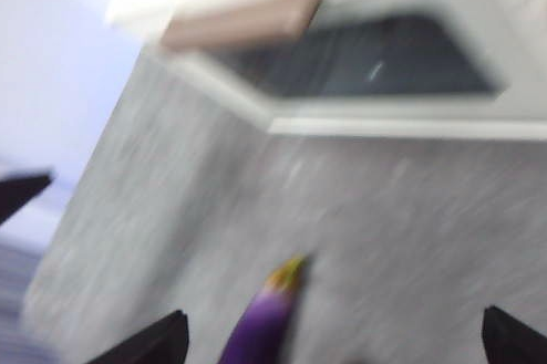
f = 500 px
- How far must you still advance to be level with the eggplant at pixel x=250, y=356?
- ~21.9 cm
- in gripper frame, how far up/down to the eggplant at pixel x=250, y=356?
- down by 18.2 cm
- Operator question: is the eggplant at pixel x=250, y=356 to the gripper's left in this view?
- yes
